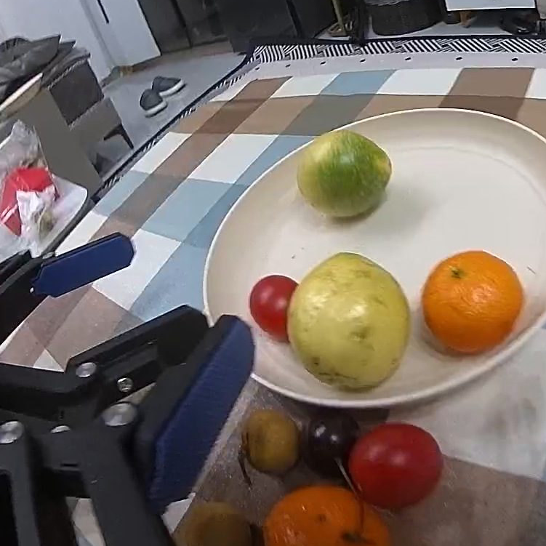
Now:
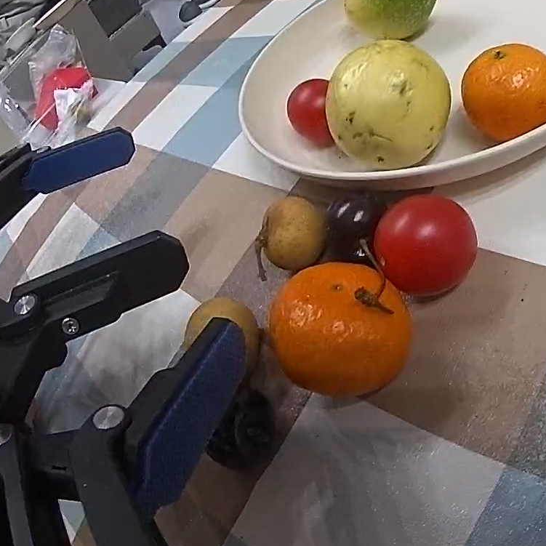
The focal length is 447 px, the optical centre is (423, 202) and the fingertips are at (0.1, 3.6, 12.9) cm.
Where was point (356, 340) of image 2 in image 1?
out of view
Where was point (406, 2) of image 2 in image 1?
[359, 184]
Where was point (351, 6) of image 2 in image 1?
[305, 187]
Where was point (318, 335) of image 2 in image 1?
out of view
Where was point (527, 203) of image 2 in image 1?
[490, 410]
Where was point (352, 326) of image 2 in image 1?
out of view
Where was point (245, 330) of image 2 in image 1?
[239, 528]
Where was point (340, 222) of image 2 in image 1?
[317, 441]
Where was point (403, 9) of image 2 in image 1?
[358, 191]
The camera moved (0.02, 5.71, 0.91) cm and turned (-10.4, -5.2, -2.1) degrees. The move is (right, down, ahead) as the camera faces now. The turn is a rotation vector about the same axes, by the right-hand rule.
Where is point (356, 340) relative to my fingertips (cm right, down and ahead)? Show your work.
In image 1: out of view, so can't triangulate
Depth by eye ≈ 12.3 cm
Right of the camera ≈ -1.9 cm
Down from the camera ≈ 4.0 cm
From the fingertips = (right, down, depth) - fingertips = (-1.9, 4.0, 12.3) - (0.1, 3.6, 12.9) = (-2.0, 0.4, -0.6) cm
Between the fingers? maybe
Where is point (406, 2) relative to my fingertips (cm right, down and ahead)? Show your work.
In image 1: (359, 184)
Lens distortion: too large to triangulate
Depth by eye ≈ 24.8 cm
Right of the camera ≈ -1.0 cm
Down from the camera ≈ -11.9 cm
From the fingertips = (right, down, depth) - fingertips = (-1.0, -11.9, 24.8) - (0.1, 3.6, 12.9) = (-1.1, -15.5, 11.9) cm
Between the fingers? no
